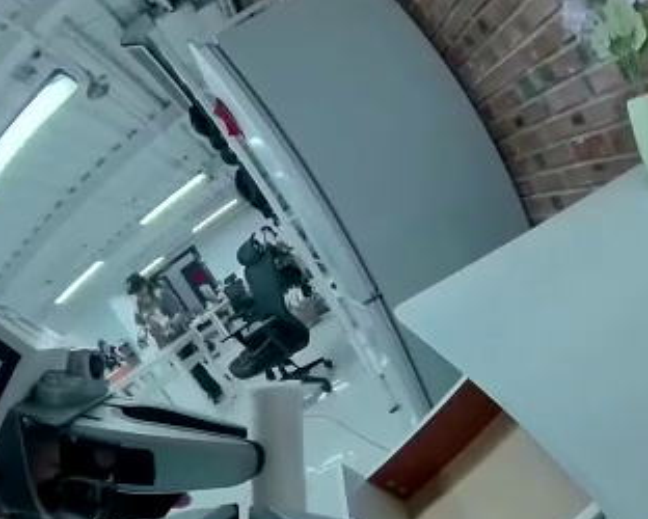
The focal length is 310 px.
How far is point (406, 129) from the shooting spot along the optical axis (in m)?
0.900

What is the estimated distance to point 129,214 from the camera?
351.4 cm

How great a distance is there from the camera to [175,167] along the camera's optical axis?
12.330ft

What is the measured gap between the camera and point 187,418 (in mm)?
172

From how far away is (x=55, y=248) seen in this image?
122.17 inches

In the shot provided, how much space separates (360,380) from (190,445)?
207.3cm

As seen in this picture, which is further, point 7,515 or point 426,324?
point 426,324

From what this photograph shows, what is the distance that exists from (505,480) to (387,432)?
3.925 feet

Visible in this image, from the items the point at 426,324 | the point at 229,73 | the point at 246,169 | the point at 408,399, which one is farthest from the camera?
the point at 246,169

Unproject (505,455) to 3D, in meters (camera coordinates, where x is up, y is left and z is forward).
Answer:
(-0.280, -0.303, 0.415)

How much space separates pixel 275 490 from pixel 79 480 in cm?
11.1

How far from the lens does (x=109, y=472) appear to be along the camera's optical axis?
0.107 m

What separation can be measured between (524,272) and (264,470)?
421mm

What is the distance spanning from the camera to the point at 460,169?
92.7 centimetres

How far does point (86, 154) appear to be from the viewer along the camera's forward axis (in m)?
2.690

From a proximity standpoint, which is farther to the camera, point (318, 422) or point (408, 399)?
point (318, 422)

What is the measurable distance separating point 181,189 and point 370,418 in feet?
11.380

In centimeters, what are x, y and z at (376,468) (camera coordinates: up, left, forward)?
(-36.6, -11.5, 49.4)

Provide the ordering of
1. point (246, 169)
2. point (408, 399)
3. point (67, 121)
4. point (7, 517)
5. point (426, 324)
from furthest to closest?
point (67, 121)
point (246, 169)
point (408, 399)
point (426, 324)
point (7, 517)

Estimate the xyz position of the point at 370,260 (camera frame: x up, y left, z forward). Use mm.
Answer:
(-1, -129, 901)

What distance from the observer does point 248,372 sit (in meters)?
1.948

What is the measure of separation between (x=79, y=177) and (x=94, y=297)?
1588mm

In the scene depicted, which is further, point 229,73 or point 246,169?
point 246,169
